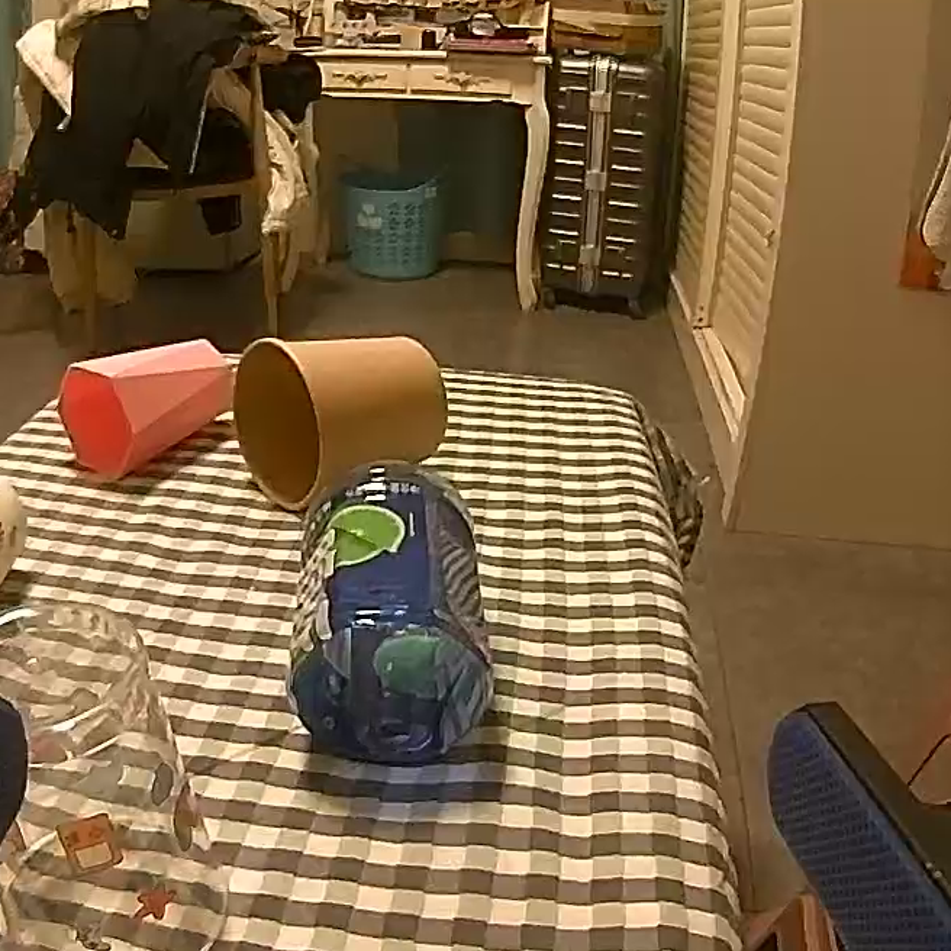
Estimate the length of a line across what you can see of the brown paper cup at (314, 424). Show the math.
True span ≈ 11.6 cm
Opposite edges: (234, 426), (447, 423)
Apparent span = √((447 - 234)² + (426 - 423)²) = 213 px
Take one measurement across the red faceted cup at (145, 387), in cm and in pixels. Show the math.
True span ≈ 6.1 cm
Opposite edges: (137, 350), (162, 456)
Apparent span = √((162 - 137)² + (456 - 350)²) = 109 px
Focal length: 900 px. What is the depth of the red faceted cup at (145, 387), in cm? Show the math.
Depth = focal length · true span / apparent span = 900 · 6.1 / 109 = 50.4 cm
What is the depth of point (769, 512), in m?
1.377
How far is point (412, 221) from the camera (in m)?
2.588
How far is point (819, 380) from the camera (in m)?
1.260
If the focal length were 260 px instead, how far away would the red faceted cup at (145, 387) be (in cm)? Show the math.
Depth = focal length · true span / apparent span = 260 · 6.1 / 109 = 14.6 cm
